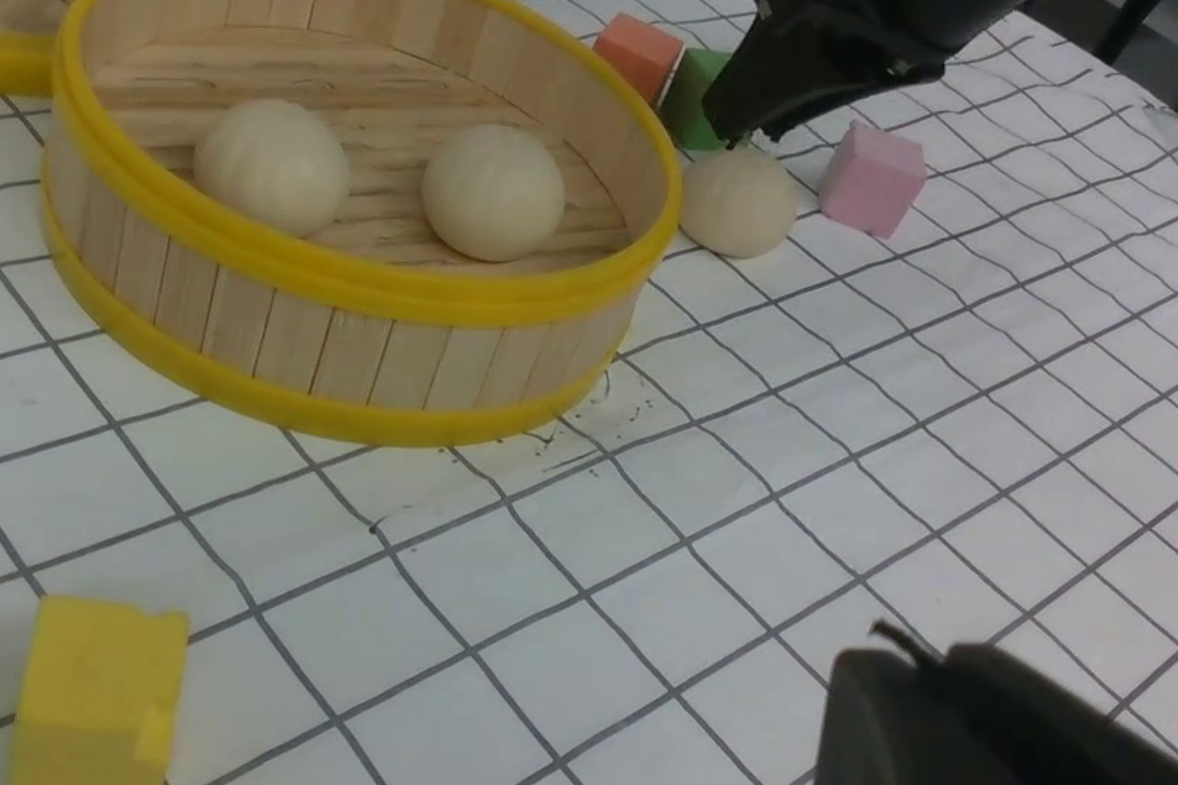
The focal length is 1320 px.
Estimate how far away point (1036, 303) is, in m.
0.624
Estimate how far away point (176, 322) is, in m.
0.409
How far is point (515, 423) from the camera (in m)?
0.441
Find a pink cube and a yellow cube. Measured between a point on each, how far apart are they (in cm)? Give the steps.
Pink cube: at (876, 170), depth ≈ 60.4 cm
Yellow cube: at (103, 681), depth ≈ 29.6 cm
Difference in the image plane ≈ 32.9 cm
Depth difference = 60.4 − 29.6 = 30.8 cm
Distance = √(difference in the image plane² + depth difference²) = √(32.9² + 30.8²) = 45.1 cm
